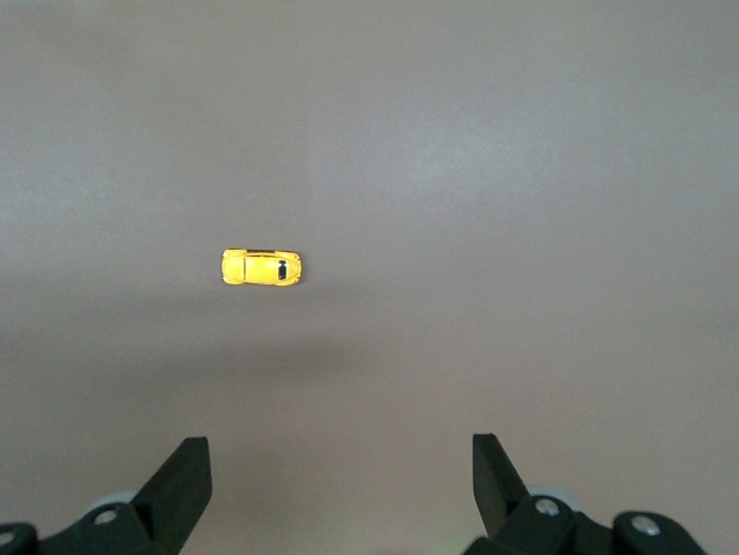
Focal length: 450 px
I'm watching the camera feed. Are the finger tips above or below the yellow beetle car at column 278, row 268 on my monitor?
below
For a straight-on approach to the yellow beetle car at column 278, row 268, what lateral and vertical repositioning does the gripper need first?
left by 0.106 m / up by 0.025 m
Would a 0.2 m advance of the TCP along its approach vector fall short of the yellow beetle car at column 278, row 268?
yes
